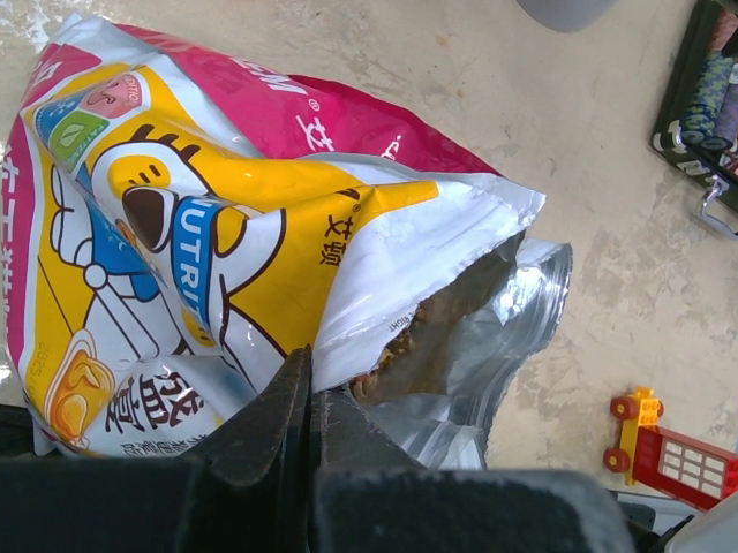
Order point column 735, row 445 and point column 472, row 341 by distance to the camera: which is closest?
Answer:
point column 472, row 341
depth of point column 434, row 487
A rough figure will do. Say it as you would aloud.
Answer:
three centimetres
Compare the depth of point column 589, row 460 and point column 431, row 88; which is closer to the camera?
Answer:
point column 431, row 88
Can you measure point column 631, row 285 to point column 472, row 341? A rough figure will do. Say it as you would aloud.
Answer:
fifty centimetres
